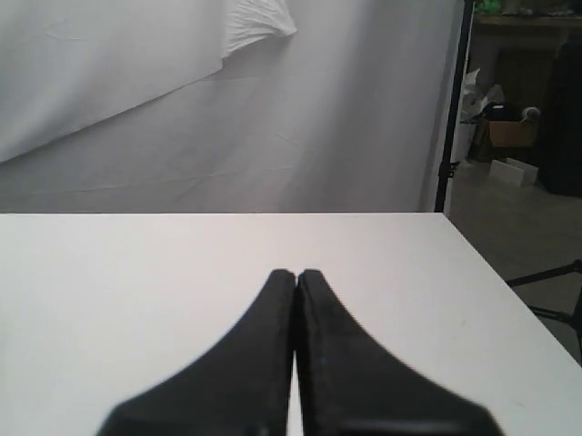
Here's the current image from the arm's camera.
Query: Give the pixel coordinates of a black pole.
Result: (452, 101)
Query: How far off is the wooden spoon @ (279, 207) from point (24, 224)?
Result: I don't see a wooden spoon.
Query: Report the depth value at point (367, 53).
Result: 1.121 m from the camera.
